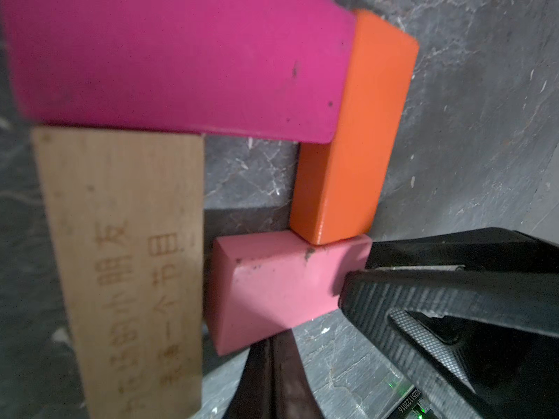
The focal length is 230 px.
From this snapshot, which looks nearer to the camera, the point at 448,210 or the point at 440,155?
the point at 440,155

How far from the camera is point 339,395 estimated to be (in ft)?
0.548

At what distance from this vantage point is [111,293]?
4.3 centimetres

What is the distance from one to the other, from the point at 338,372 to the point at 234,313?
0.405 ft

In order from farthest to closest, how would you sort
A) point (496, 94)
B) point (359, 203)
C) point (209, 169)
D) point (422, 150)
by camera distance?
point (496, 94)
point (422, 150)
point (359, 203)
point (209, 169)

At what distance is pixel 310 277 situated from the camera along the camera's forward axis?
7.7 centimetres

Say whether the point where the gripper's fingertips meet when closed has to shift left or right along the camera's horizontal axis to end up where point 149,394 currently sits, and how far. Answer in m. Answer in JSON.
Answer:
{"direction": "left", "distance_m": 0.029}

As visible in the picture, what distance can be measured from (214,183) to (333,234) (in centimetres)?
4.1

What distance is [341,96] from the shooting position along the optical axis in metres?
0.057

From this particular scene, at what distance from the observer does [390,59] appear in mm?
62

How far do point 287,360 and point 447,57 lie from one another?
0.132 m

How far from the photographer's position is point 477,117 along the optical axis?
0.473 feet

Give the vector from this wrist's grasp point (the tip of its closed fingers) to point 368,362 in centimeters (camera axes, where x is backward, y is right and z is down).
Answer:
(-8.0, 6.8, 5.7)

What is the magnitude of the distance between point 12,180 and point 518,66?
248 millimetres

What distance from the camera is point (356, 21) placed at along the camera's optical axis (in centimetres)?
5.2

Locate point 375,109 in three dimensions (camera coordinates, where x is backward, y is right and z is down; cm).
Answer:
(-6.6, 2.7, -2.7)

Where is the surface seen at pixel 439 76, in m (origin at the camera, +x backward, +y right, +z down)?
(-0.106, 0.072, -0.056)

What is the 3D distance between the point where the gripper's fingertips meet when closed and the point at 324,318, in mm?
34

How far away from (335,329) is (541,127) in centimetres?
29.6

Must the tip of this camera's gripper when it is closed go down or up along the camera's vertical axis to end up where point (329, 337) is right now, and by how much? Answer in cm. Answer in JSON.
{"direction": "down", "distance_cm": 1.8}

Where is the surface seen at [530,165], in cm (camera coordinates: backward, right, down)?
(-27.0, 28.3, -4.7)

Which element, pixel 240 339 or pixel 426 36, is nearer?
pixel 240 339

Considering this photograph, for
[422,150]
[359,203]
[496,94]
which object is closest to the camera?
[359,203]

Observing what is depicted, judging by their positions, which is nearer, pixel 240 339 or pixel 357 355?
pixel 240 339

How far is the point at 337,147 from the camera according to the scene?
0.063 m

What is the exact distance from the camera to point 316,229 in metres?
0.072
